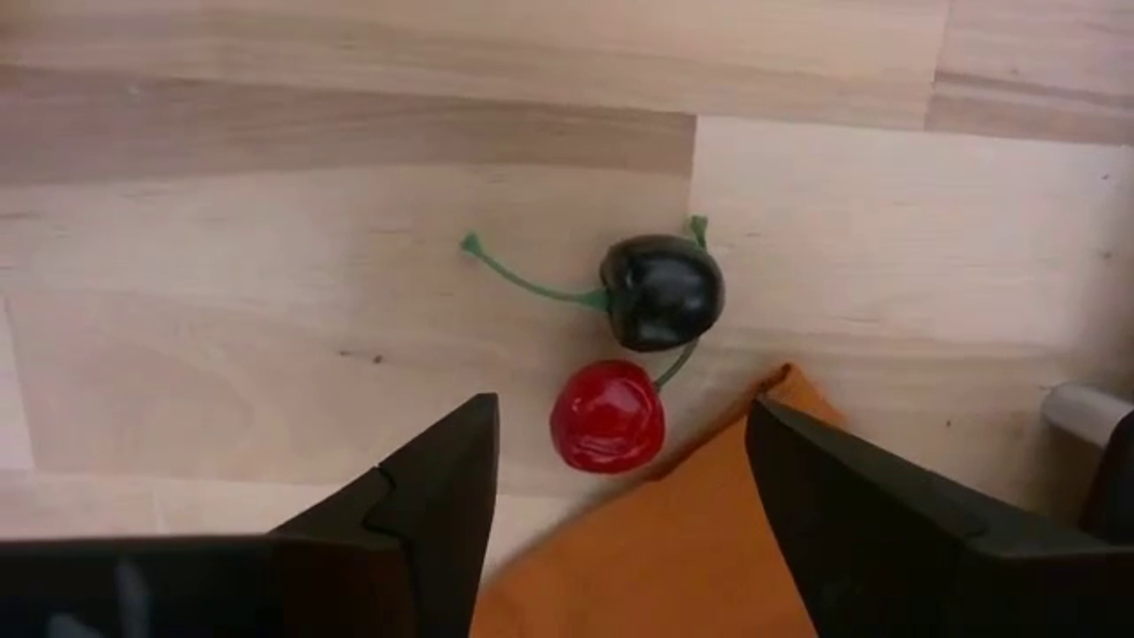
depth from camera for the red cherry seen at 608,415 Estimated at 12.1 cm.
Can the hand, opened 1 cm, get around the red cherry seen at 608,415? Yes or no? No.
